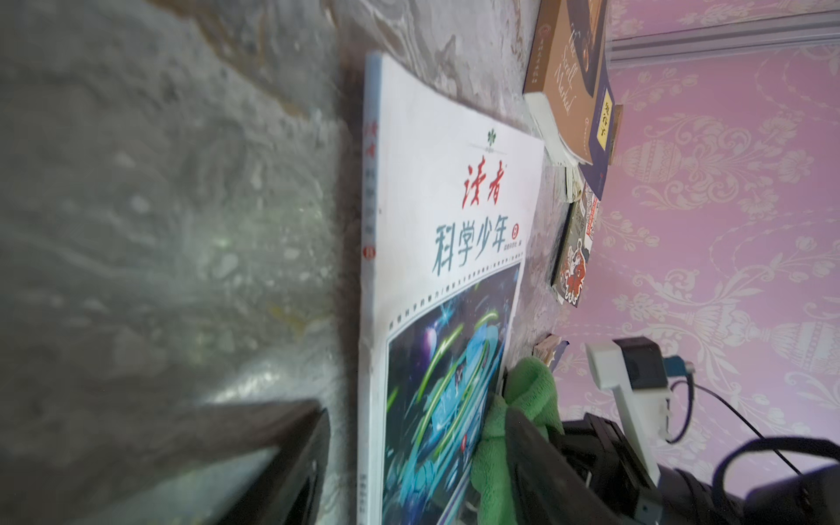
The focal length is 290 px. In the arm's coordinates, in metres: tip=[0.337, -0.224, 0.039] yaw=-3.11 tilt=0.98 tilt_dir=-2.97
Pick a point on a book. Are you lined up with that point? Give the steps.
Book: at (453, 168)
Going straight down, the gripper lands at: (369, 395)
Gap right in the picture ≈ 0.060 m
Gap up in the picture ≈ 0.070 m
Picture right, in the arm's axes = (cos(yaw), sin(yaw)) = (cos(-3.11), sin(-3.11)) = (-1.000, -0.032)
Picture up, in the arm's axes = (-sin(yaw), cos(yaw)) = (0.032, -1.000)
Move = gap right · picture right + gap up · picture up = 0.060 · (-1.000, -0.032) + 0.070 · (0.032, -1.000) = (-0.058, -0.072) m
New position = tip + move = (0.337, -0.224) + (-0.058, -0.072) = (0.279, -0.296) m
Distance to move = √((-0.058)² + (-0.072)²) = 0.092 m
Lined up (within 0.02 m)? 0.092 ≥ 0.02, so no
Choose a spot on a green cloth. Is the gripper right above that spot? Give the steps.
Green cloth: at (529, 390)
Going straight down, the gripper lands at: (369, 395)
Gap right in the picture ≈ 0.165 m
Gap up in the picture ≈ -0.112 m
Picture right, in the arm's axes = (cos(yaw), sin(yaw)) = (cos(-3.11), sin(-3.11)) = (-1.000, -0.032)
Picture up, in the arm's axes = (-sin(yaw), cos(yaw)) = (0.032, -1.000)
Move = gap right · picture right + gap up · picture up = 0.165 · (-1.000, -0.032) + (-0.112) · (0.032, -1.000) = (-0.169, 0.107) m
New position = tip + move = (0.337, -0.224) + (-0.169, 0.107) = (0.168, -0.117) m
Distance to move = √((-0.169)² + 0.107²) = 0.200 m
Lined up (within 0.02 m)? 0.200 ≥ 0.02, so no
